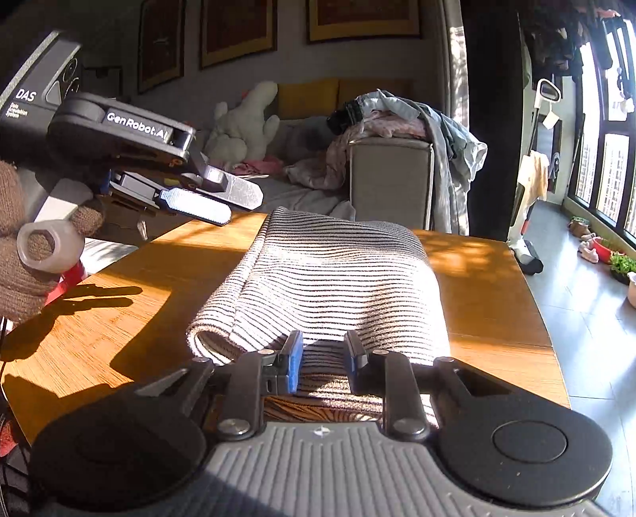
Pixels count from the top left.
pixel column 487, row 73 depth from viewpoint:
898 millimeters
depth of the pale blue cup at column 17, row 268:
not in frame
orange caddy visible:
no
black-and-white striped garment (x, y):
column 330, row 278
